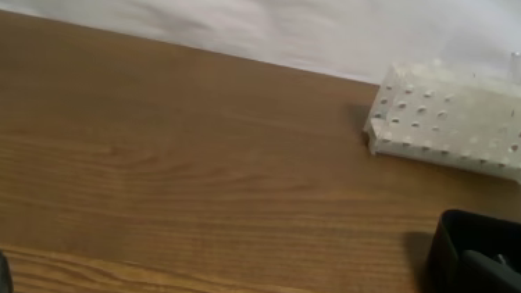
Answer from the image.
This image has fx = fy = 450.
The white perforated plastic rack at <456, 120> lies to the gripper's right.
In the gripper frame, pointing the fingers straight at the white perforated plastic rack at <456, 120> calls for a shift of 0.214 m to the right and 0.140 m down.
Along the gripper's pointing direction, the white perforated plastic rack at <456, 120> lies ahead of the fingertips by 0.353 m.
